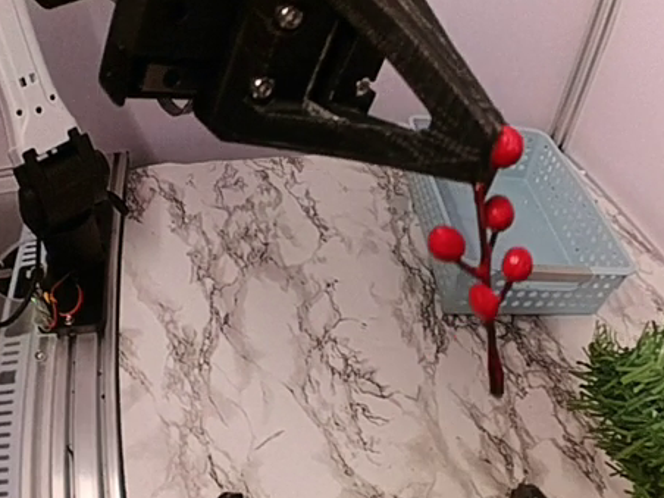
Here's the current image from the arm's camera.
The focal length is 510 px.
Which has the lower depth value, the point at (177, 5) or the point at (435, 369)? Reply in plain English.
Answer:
The closer one is the point at (177, 5).
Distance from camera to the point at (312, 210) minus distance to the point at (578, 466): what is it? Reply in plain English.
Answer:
Depth difference is 23.2 cm.
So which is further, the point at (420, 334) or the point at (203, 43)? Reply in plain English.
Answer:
The point at (420, 334), by depth.
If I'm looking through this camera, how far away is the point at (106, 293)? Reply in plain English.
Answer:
Estimated at 48.1 cm.
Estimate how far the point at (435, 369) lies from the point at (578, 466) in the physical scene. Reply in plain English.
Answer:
Close to 16.3 cm.
